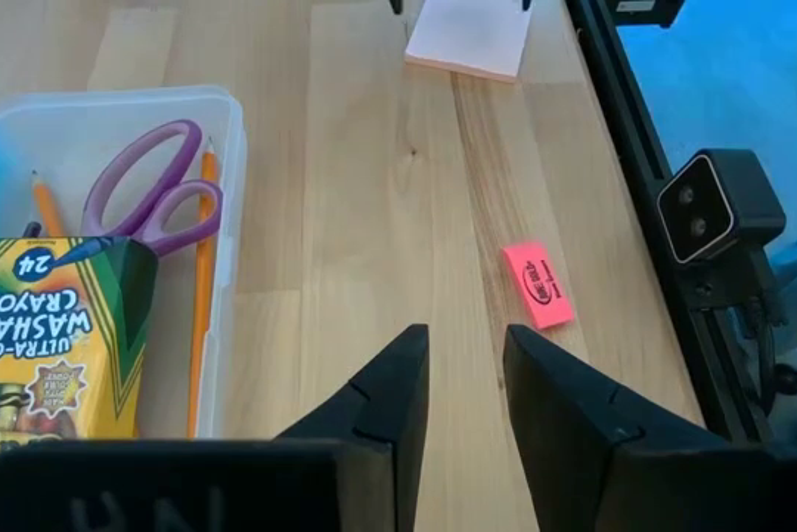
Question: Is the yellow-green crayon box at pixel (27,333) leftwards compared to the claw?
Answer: yes

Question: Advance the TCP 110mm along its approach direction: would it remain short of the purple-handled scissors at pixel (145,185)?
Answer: yes

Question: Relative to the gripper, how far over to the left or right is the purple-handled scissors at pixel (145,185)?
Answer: Best guess: 165mm left.

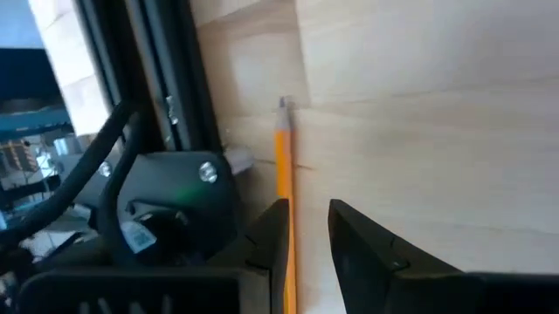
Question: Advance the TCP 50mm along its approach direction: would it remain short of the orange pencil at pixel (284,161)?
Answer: no

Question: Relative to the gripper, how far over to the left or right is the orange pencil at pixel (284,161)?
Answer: Best guess: 9mm left.

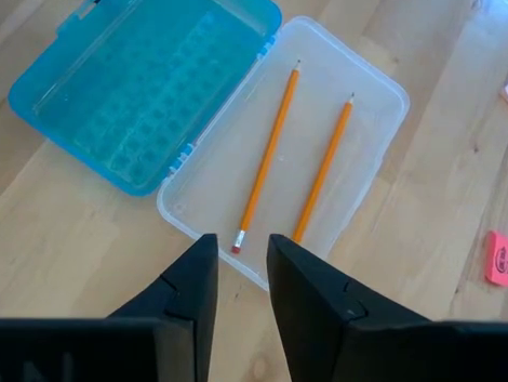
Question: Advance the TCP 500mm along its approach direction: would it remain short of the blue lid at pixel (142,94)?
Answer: no

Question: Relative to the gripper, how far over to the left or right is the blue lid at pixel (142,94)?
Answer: Best guess: 70mm left.

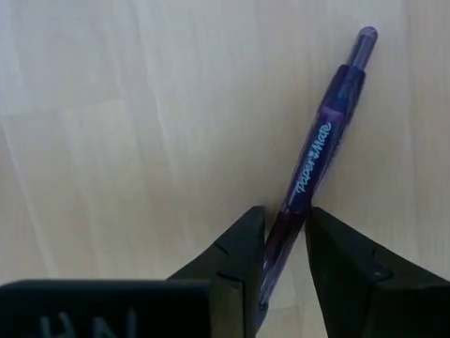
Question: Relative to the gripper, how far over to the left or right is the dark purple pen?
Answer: Best guess: 10mm right.

